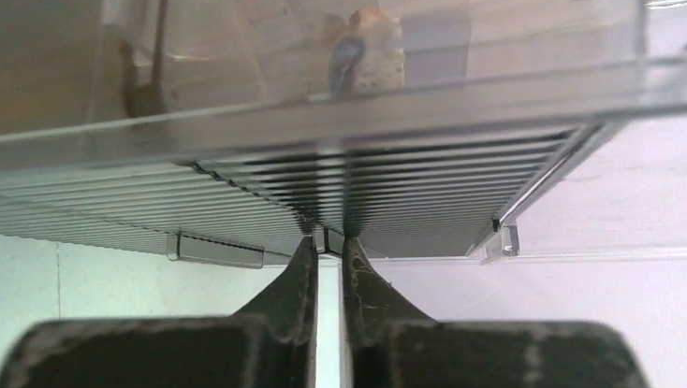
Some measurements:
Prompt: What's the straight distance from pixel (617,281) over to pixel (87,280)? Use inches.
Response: 24.4

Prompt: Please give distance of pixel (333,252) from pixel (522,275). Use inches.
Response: 20.5

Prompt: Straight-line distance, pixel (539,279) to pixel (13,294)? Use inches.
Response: 23.2

